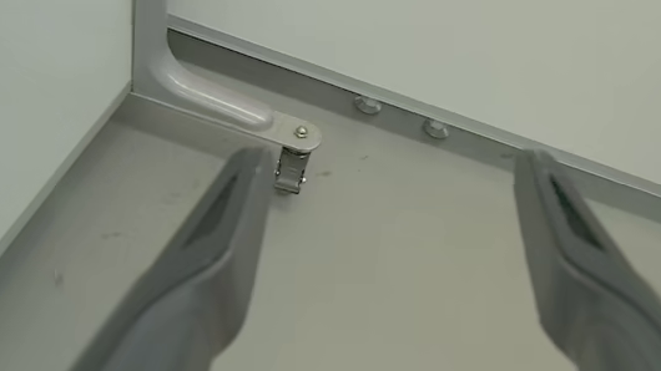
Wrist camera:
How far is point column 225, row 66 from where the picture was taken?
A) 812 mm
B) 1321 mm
A)
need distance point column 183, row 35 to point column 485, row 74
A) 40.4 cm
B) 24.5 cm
A)
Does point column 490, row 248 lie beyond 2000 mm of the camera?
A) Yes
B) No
B)
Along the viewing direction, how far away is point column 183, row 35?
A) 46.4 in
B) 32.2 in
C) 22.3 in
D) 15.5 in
B)
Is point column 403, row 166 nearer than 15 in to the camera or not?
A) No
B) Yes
A)
